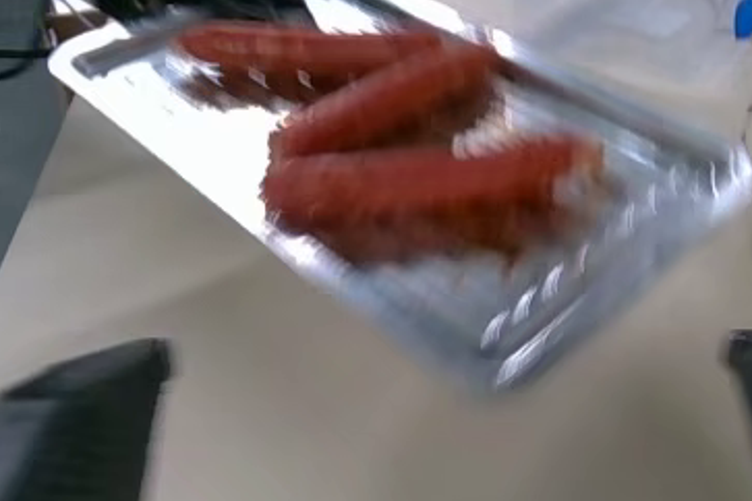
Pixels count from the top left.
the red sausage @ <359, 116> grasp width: 2.3 centimeters
